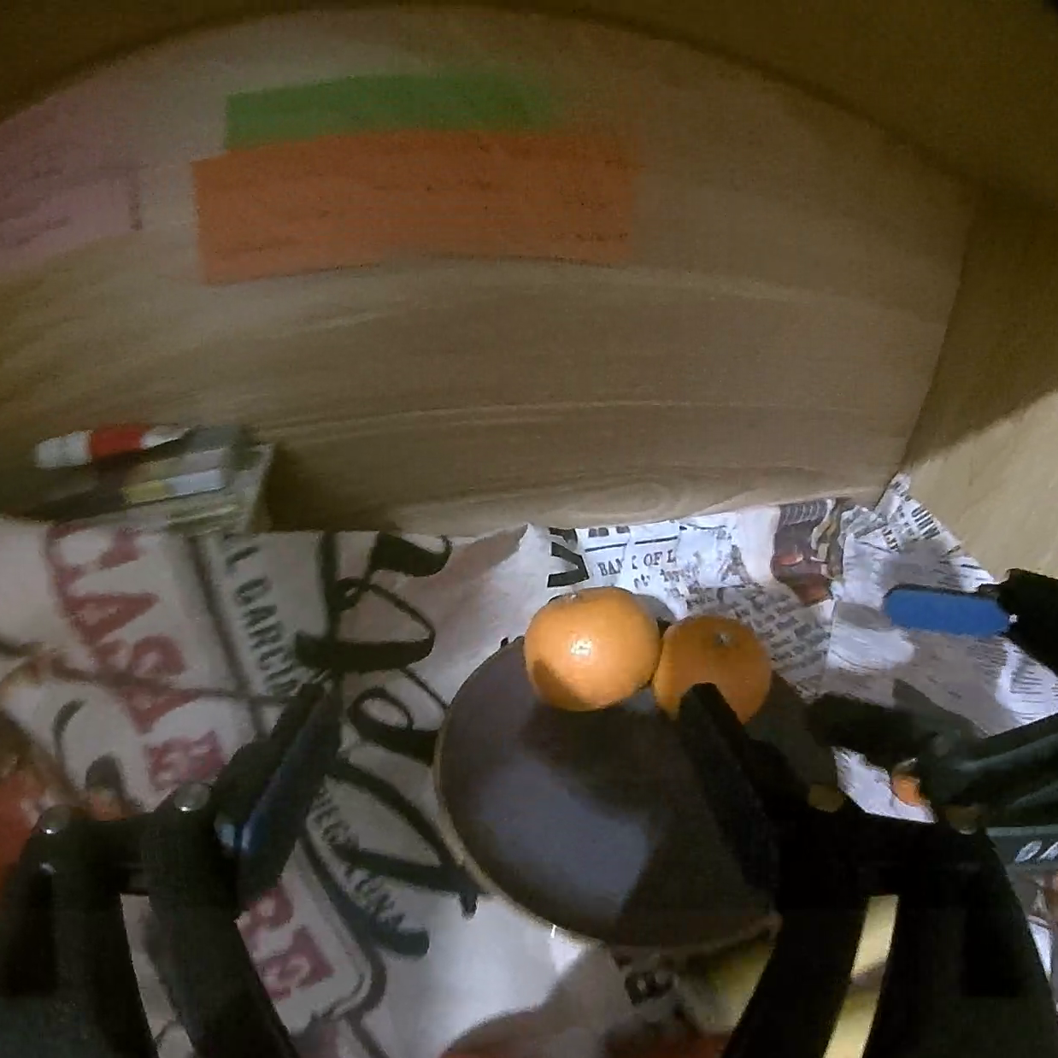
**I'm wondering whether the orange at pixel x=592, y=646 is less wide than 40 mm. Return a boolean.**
false

